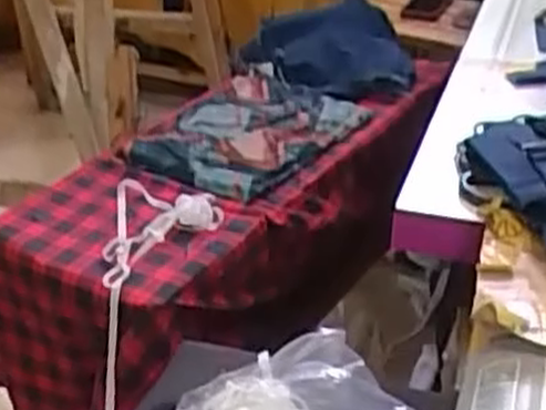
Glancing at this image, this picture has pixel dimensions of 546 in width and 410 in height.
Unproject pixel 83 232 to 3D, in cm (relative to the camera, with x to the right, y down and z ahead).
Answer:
(-25.9, 3.7, 117.9)

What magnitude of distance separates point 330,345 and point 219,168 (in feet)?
1.777

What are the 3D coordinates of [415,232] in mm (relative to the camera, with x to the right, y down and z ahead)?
(106, 20, 658)

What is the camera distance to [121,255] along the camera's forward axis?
1122mm

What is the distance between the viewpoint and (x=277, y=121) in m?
1.435

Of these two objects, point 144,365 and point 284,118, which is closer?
point 144,365

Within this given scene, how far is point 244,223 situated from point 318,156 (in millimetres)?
242

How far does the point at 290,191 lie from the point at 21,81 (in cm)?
161.2

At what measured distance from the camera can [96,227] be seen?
120.0 centimetres

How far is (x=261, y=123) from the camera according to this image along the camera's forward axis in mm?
1435

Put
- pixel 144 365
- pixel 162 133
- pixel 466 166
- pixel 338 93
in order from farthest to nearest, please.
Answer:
pixel 338 93 → pixel 162 133 → pixel 144 365 → pixel 466 166

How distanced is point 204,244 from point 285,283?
0.884ft

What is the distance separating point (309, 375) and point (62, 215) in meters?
0.551

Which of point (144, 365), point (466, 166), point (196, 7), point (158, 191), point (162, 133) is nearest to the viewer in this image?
point (466, 166)

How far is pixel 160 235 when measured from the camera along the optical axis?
1.190m

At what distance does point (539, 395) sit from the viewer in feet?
1.559

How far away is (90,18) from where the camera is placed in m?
1.414

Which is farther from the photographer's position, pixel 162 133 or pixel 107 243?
pixel 162 133

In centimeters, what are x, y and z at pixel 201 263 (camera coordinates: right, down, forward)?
(-9.5, 7.6, 114.2)

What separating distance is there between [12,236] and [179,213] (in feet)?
0.756

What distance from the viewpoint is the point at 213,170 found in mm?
1308

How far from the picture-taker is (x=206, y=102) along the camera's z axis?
1546mm

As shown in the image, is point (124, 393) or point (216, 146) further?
point (216, 146)
